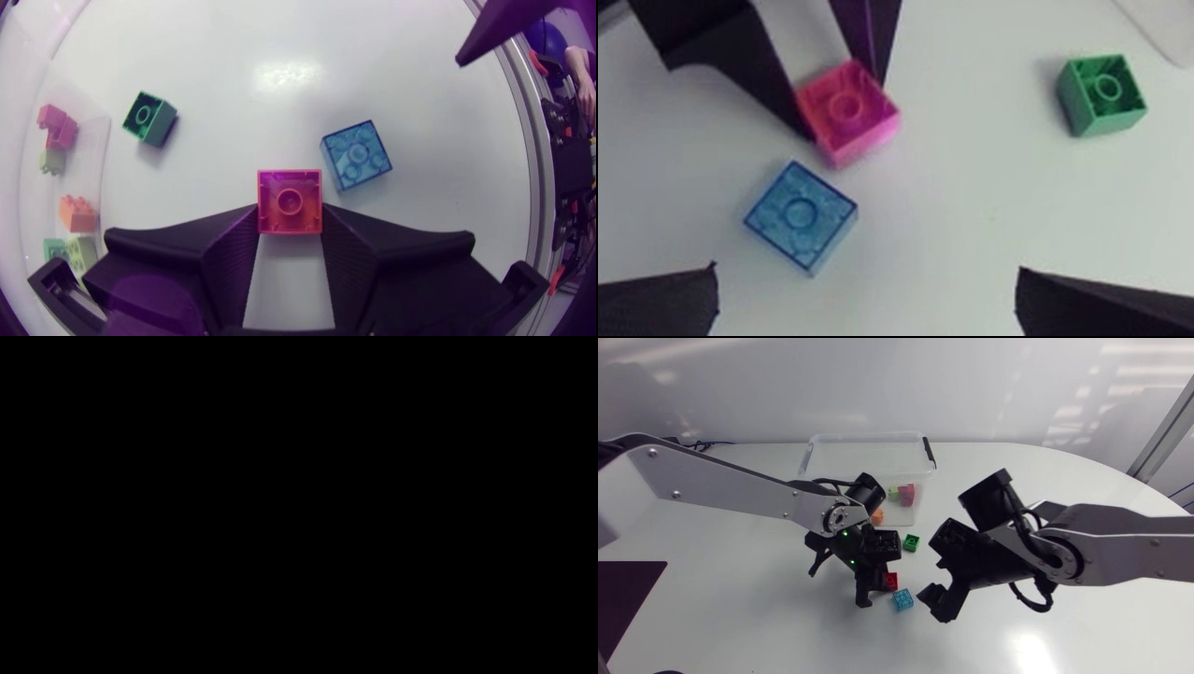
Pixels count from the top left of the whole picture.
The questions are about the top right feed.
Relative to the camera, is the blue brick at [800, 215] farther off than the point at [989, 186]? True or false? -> false
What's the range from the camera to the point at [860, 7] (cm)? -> 16.7 cm
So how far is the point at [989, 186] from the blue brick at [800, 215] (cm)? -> 8.1 cm
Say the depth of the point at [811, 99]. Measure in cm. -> 19.6 cm
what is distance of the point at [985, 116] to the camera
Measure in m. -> 0.222 m
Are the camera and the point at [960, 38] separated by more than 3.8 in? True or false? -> true
